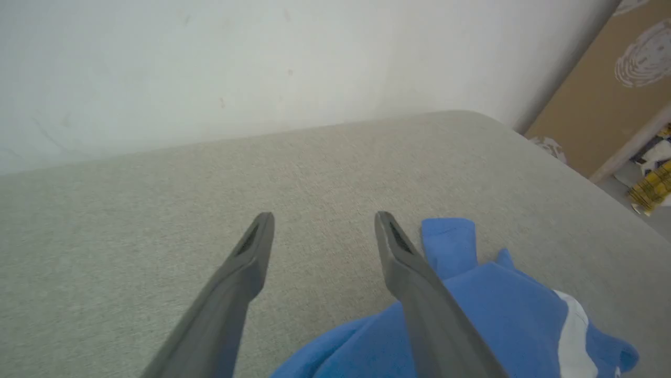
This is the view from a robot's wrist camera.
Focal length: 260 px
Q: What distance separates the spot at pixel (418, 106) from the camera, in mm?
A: approx. 682 millimetres
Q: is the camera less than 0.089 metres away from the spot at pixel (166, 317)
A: nope
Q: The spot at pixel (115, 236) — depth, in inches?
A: approx. 8.7 inches
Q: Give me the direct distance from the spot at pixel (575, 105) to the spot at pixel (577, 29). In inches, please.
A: approx. 9.4 inches
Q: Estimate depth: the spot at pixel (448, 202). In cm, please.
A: approx. 30.3 centimetres
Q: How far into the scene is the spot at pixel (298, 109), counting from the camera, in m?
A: approx. 0.532 metres
